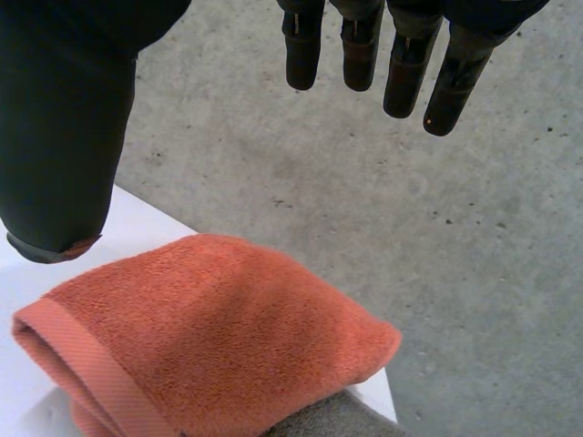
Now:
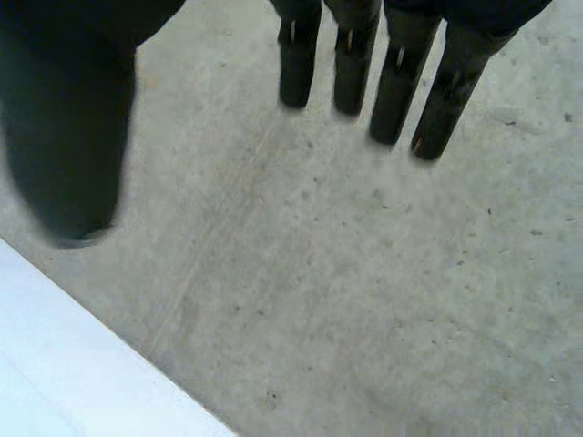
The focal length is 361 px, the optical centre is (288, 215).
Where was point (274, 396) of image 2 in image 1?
[158, 154]
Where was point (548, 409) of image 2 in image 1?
[382, 139]
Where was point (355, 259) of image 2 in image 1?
[227, 15]
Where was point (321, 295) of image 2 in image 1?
[195, 54]
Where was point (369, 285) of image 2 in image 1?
[241, 41]
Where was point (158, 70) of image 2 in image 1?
out of view
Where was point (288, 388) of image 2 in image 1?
[170, 146]
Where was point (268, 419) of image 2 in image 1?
[154, 175]
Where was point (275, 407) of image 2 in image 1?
[160, 164]
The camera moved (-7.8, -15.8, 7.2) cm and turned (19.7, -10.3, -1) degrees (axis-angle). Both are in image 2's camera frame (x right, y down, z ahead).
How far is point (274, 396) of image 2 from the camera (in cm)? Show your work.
In image 1: (158, 154)
Lens distortion: small
With the camera's turn undone = (158, 154) rotated by (-19.7, 10.3, 1) degrees = (228, 278)
Parallax in y = 278 - 396 = -118 px
Pixels from centre = 278 - 215 = 63 px
Depth = (focal length × move down - pixels from centre × move ahead) / parallax = (361 × (-15.8) - 63 × 7.2) / (-118) = (-5703.8 - 453.6) / (-118) = -6157.4 / (-118) = 52.2 cm
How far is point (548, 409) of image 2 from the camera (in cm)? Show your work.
In image 1: (382, 139)
Lens distortion: small
With the camera's turn undone = (382, 139) rotated by (-19.7, 10.3, 1) degrees = (455, 266)
Parallax in y = 266 - 409 = -143 px
Pixels from centre = 266 - 215 = 51 px
Depth = (focal length × move down - pixels from centre × move ahead) / parallax = (361 × (-15.8) - 51 × 7.2) / (-143) = (-5703.8 - 367.2) / (-143) = -6071 / (-143) = 42.5 cm
